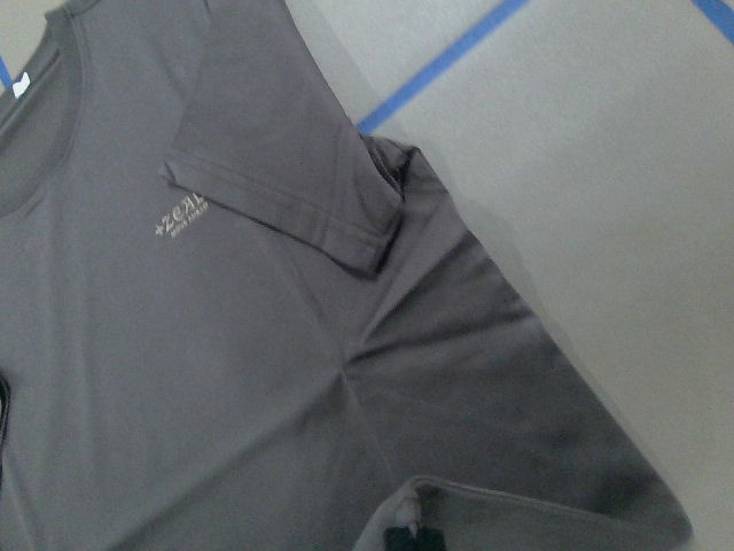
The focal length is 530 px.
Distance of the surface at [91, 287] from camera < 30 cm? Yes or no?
No
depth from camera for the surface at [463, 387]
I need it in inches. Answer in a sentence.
From the lens, the surface at [463, 387] is about 11.2 in away.
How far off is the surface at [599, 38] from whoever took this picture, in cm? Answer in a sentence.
The camera is separated from the surface at [599, 38] by 27.3 cm.
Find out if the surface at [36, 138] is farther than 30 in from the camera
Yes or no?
No
